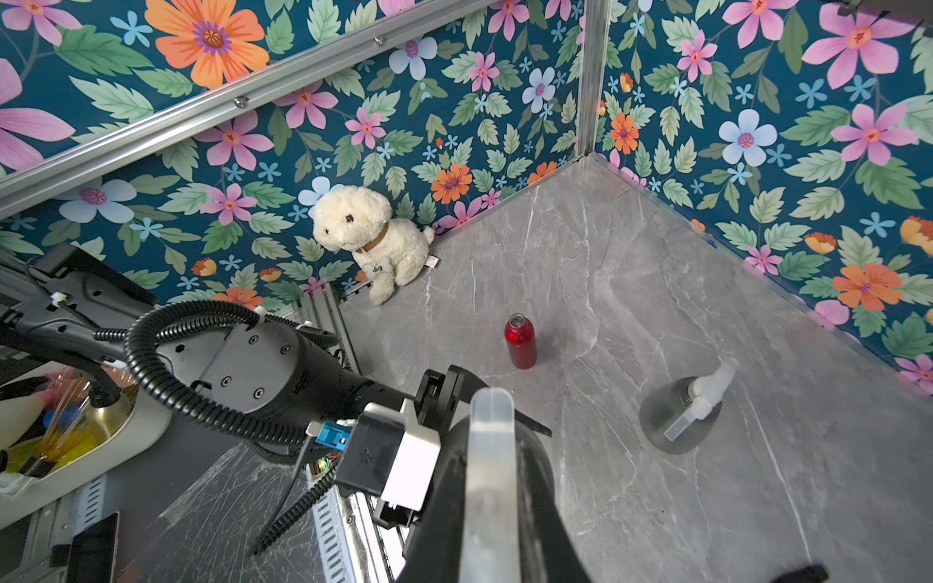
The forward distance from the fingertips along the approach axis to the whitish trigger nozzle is 20.1 cm.
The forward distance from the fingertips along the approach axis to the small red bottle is 35.0 cm.
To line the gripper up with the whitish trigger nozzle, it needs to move 23.3 cm to the right.
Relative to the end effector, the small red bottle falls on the right.
